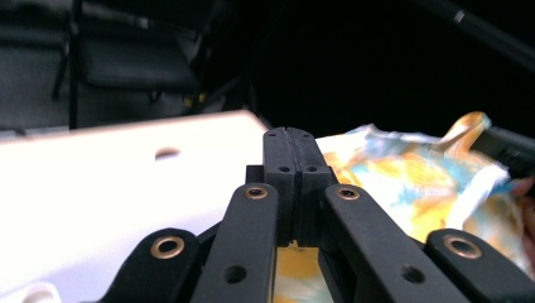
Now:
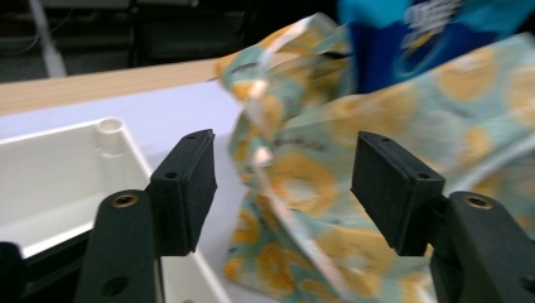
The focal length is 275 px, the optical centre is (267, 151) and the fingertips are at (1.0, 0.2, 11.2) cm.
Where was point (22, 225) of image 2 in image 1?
out of view
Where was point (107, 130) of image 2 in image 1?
[37, 300]
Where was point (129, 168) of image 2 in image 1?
out of view
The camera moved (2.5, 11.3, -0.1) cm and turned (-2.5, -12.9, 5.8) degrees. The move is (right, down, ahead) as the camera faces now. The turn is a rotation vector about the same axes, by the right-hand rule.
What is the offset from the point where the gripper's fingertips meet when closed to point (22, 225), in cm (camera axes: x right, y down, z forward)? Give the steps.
Same point in image 1: out of view, so can't triangulate
Depth ≈ 20.9 cm
Right of the camera ≈ -18.9 cm
Down from the camera ≈ 5.7 cm
From the fingertips = (right, down, depth) − fingertips = (-18.9, 5.7, 20.9) − (1.0, 0.2, 11.2) = (-19.9, 5.5, 9.7) cm
Between the fingers? no
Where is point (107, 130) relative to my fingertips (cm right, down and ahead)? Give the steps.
Same point in image 1: (37, 300)
Lens distortion: small
Without the rotation = (37, 300) rotated by (2.5, 12.9, -5.8) degrees = (143, 282)
Parallax in y = 282 − 130 = 152 px
Pixels from centre = 282 − 151 = 131 px
Depth = (focal length × move down − pixels from centre × move ahead) / parallax = (275 × 11.3 − 131 × (-0.1)) / 152 = (3107.5 − (-13.1)) / 152 = 3120.6 / 152 = 20.5 cm
Right of the camera = (x − centre x) × depth / focal length = (107 − 267) × 20.5 / 275 = -11.9 cm
Down from the camera = (y − centre y) × depth / focal length = (130 − 151) × 20.5 / 275 = -1.6 cm
From the fingertips = (right, down, depth) − fingertips = (-11.9, -1.6, 20.5) − (1.0, 0.2, 11.2) = (-12.9, -1.8, 9.3) cm
Between the fingers? no
